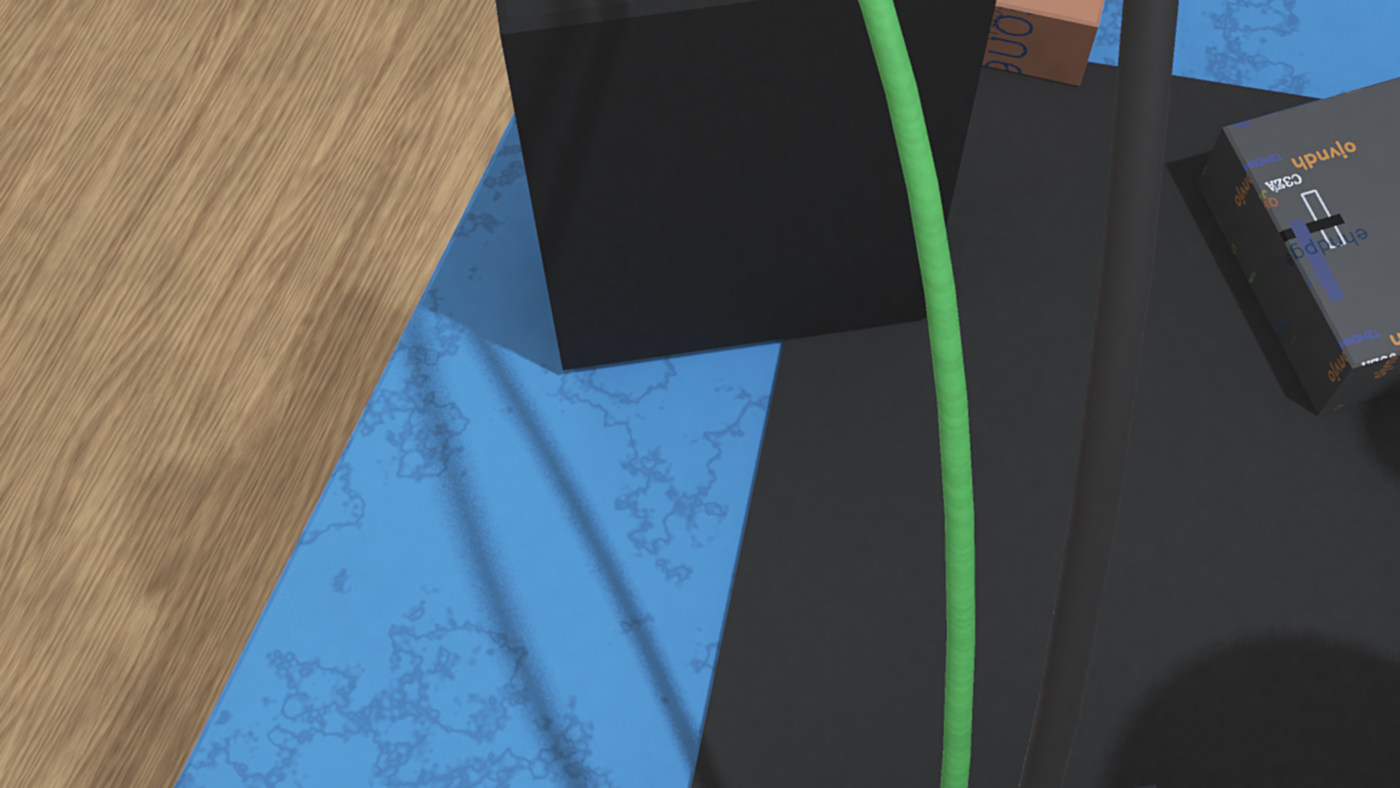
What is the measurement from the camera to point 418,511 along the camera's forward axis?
44.7 centimetres

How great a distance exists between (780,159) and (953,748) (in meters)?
0.144

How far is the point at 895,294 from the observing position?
1.472 ft

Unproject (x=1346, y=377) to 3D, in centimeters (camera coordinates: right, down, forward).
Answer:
(15.9, -0.4, 43.2)

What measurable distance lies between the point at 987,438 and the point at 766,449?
0.187 ft

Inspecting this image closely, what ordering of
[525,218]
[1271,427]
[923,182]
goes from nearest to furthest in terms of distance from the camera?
[923,182], [1271,427], [525,218]

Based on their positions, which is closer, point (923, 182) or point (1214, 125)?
point (923, 182)

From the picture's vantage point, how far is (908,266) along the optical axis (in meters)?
0.436

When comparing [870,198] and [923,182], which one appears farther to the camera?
[870,198]

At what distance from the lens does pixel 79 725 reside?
123.0 centimetres

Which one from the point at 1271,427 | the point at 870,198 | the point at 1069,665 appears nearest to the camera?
the point at 1069,665

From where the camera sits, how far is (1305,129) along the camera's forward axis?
17.96 inches

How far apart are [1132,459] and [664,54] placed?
17.8cm

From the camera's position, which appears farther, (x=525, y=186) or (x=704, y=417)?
(x=525, y=186)

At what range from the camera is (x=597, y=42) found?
33.6 centimetres

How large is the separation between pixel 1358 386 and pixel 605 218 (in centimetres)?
19.7

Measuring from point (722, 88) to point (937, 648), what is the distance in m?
0.153

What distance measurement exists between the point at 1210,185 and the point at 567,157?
0.197 metres

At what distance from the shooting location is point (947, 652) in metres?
0.290

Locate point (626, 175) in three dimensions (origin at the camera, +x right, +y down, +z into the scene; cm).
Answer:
(-1.6, -4.7, 38.0)

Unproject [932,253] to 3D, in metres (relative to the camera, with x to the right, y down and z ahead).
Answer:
(0.035, -0.021, 0.262)

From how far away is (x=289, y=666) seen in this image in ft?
1.409

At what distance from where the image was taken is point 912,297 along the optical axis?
45.2cm
